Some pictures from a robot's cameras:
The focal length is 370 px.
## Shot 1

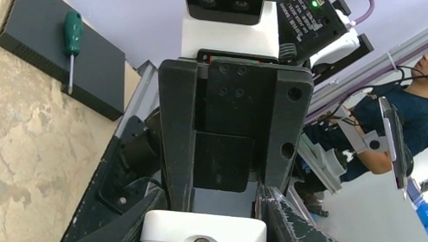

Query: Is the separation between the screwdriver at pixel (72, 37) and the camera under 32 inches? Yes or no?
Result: yes
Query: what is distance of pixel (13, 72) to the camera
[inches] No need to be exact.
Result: 20
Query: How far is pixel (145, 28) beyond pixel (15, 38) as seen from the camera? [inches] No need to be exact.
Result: 11
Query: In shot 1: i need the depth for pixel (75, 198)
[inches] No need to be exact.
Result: 19
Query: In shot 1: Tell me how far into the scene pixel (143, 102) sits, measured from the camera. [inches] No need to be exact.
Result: 28
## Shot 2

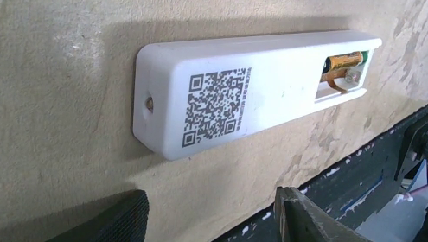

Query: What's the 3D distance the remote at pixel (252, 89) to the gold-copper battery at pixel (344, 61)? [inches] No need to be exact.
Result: 3
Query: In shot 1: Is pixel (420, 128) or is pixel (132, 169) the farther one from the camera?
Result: pixel (420, 128)
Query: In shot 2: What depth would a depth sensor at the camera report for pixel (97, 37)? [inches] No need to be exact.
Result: 4
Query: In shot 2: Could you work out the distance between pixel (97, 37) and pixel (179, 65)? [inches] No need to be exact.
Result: 1
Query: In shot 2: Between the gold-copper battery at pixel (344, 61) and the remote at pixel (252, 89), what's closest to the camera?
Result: remote
